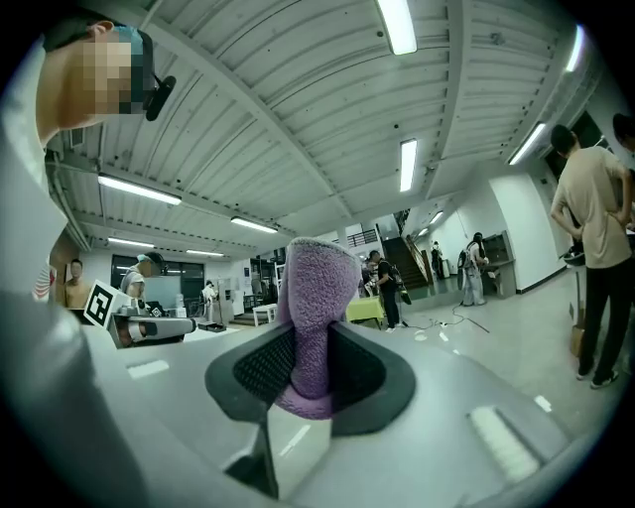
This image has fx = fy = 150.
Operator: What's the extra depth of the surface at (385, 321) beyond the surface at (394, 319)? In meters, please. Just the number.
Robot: 0.54
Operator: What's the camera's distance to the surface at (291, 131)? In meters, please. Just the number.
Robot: 1.61
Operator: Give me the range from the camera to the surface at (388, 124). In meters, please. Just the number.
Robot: 1.58
